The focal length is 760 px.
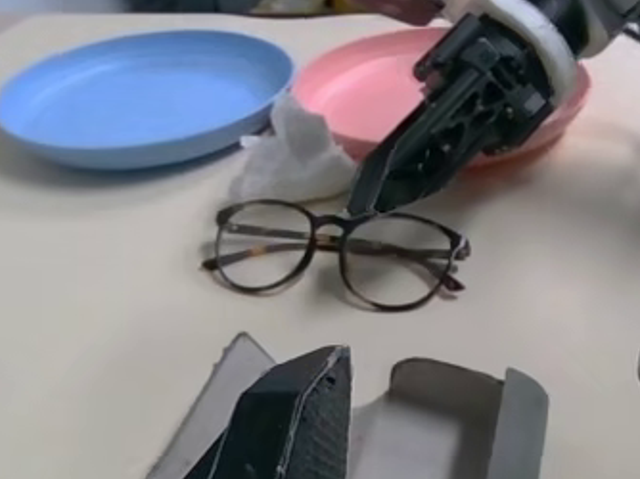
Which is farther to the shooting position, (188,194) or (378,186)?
(188,194)

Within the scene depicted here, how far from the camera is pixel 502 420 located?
23.4cm

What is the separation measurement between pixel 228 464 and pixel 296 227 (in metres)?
0.328

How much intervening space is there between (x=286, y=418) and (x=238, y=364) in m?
0.226

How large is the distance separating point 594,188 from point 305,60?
10.59 inches

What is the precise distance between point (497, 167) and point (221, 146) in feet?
0.551

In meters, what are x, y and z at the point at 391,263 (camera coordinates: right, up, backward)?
(0.035, -0.012, -0.362)

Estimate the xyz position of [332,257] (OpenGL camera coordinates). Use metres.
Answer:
(0.007, -0.009, -0.372)

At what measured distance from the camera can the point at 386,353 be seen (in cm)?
30.9

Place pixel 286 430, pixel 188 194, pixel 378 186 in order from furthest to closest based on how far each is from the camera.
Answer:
pixel 188 194, pixel 378 186, pixel 286 430

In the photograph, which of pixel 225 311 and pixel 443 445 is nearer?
pixel 443 445

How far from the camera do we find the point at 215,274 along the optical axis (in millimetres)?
371

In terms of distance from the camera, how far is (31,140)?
0.463 metres

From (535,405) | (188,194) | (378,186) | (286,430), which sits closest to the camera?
(286,430)

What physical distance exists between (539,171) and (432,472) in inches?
8.88

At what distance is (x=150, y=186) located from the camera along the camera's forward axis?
45.4 centimetres

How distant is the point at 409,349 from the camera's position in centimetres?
31.0

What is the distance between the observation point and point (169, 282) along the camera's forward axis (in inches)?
14.62

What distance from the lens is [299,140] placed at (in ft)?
1.341

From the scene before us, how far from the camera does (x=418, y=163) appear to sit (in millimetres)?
332

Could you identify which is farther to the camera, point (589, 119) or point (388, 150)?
point (589, 119)

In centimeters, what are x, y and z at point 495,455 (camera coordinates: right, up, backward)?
(5.3, -6.6, -22.1)

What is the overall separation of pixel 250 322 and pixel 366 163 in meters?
0.087
